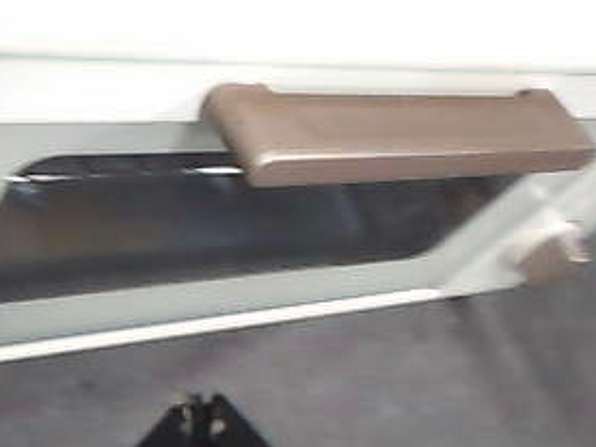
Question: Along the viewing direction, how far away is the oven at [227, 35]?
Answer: Around 0.241 m

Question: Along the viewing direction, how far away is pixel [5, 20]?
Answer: Around 0.205 m

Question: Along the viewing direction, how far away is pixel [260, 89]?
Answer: Around 0.255 m

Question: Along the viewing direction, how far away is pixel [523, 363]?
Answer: Around 0.546 m

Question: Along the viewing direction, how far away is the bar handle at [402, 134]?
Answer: Around 0.273 m

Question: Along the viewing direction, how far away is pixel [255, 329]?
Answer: Around 0.464 m

